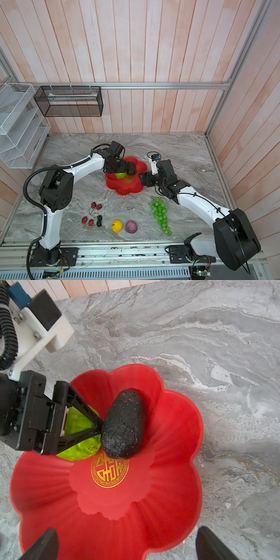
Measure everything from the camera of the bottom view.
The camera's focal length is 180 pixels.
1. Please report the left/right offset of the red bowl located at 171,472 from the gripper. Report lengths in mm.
right: 55mm
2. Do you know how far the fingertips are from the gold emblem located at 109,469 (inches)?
approximately 6.3in
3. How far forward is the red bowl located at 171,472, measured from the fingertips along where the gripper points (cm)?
approximately 10.1cm
